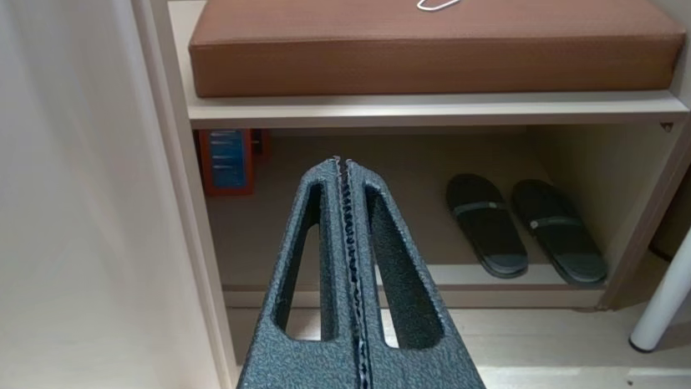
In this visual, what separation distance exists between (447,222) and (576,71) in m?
0.417

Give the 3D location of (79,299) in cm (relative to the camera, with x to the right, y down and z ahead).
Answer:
(-35.9, 14.1, 68.4)

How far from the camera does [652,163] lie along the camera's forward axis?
85.2cm

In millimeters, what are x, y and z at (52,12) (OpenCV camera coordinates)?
(-258, -160, 448)

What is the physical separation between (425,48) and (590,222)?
0.516 m

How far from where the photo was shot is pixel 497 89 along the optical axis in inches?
31.64

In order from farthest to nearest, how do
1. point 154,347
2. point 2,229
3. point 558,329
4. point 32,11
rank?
point 558,329
point 154,347
point 2,229
point 32,11

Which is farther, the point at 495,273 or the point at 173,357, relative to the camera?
the point at 495,273

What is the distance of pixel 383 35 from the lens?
2.463 ft

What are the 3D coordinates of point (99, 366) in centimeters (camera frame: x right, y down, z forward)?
(-37.8, 26.5, 78.0)

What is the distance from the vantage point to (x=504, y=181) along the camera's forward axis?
120.6cm

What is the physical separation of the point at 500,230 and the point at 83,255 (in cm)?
75.6

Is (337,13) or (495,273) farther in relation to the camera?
(495,273)

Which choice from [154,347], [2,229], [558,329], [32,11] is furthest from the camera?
[558,329]

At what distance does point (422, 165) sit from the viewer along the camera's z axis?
4.080 ft

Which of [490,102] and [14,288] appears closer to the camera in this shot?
[14,288]

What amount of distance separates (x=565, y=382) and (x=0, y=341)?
90.6 centimetres

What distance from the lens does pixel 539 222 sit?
1.073 metres

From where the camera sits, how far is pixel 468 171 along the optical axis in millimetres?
1233

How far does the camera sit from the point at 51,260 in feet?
2.103

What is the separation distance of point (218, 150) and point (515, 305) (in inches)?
26.26

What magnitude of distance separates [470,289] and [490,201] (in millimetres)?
216

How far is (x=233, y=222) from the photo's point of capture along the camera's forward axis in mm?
1116
